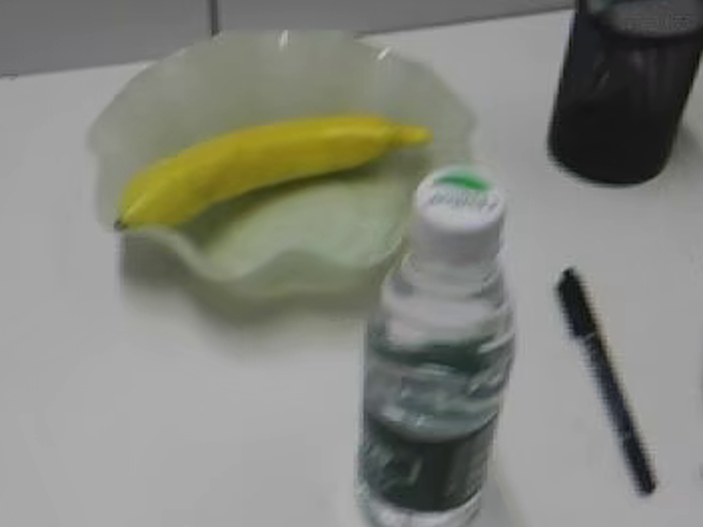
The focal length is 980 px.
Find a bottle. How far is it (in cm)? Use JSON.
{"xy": [434, 394], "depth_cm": 36.0}
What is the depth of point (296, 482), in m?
0.45
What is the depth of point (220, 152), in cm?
54.0
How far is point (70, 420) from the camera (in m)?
0.47
